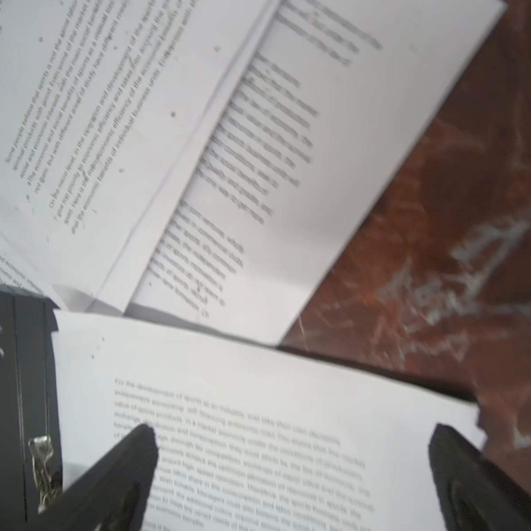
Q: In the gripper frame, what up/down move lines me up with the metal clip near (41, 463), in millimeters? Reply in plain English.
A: The up/down move of the end effector in its own frame that lines it up with the metal clip near (41, 463) is 107mm down.
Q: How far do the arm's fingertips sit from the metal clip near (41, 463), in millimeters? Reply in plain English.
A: Distance from the claw tips to the metal clip near (41, 463) is estimated at 203mm.
